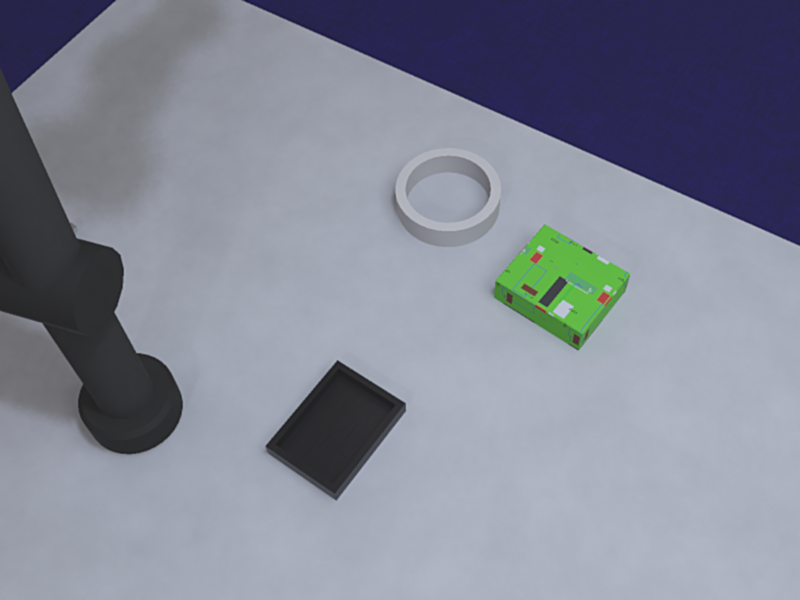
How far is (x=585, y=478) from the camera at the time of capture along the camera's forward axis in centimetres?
74.8

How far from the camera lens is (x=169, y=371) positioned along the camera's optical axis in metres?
0.774

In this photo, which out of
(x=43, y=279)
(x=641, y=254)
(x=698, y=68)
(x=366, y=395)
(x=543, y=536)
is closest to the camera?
(x=43, y=279)

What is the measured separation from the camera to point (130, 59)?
1005 mm

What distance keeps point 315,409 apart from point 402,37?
4.256 feet

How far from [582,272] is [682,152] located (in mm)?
1029

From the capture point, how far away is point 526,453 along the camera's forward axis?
0.761 metres

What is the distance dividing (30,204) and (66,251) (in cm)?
5.0

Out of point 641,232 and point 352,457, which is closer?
point 352,457

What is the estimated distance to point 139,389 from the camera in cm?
73.3

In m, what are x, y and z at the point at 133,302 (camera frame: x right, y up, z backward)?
(-0.231, -0.002, -0.848)

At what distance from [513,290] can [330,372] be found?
0.165 metres

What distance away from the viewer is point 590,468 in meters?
0.752

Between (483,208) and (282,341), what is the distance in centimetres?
21.0

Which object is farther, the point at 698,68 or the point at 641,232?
the point at 698,68

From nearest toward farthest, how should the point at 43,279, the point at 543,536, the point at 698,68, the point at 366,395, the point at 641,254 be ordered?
the point at 43,279 → the point at 543,536 → the point at 366,395 → the point at 641,254 → the point at 698,68

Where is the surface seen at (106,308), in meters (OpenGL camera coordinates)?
(-0.190, -0.005, -0.633)

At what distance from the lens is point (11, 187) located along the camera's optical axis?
20.72 inches

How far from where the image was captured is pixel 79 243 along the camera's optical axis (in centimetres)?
61.1

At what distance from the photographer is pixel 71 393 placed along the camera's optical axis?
80.3cm

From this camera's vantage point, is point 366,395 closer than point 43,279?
No

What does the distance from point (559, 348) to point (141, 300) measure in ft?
1.182

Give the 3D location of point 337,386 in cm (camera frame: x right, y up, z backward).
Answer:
(-5.1, -7.0, -79.4)
